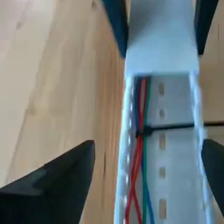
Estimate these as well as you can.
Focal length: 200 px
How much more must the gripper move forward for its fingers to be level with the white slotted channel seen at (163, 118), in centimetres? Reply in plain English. Projected onto the approach axis, the distance from the fingertips to the white slotted channel seen at (163, 118) comes to 7.4 cm.
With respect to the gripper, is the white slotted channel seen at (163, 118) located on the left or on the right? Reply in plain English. Horizontally, the white slotted channel seen at (163, 118) is offset from the gripper to the right.
